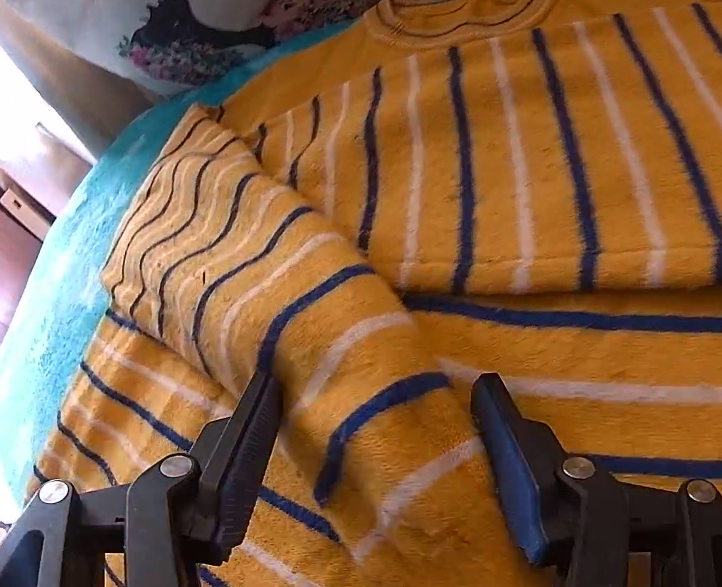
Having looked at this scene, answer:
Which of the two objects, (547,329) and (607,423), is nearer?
(607,423)

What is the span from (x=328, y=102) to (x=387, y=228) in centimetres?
10.0

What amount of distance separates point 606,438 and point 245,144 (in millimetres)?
240

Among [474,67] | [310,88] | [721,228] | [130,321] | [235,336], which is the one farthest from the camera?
[310,88]

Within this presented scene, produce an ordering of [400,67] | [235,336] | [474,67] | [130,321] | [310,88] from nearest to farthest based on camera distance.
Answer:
[235,336] → [474,67] → [400,67] → [130,321] → [310,88]

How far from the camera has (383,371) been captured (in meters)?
0.110

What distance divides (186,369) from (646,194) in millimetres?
205

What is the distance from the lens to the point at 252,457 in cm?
9.4

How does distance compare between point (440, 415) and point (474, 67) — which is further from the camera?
point (474, 67)

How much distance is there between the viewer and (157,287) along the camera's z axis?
0.199 meters

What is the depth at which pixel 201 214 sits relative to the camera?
0.207 m

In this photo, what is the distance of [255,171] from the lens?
209 mm

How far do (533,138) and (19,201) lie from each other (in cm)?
163.9

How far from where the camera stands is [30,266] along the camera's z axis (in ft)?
4.787

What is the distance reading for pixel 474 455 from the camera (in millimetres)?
96

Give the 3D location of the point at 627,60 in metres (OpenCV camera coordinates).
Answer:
(0.113, -0.097, 0.141)

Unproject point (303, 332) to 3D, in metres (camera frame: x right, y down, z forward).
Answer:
(-0.017, 0.011, 0.125)

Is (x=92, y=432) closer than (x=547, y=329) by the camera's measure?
No

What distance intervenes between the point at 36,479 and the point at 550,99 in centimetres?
36.6

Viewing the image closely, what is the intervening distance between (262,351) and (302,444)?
0.103 ft

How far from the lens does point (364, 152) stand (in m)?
0.190

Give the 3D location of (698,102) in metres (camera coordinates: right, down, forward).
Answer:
(0.127, -0.070, 0.116)

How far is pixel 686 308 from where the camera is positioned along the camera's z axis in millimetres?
100
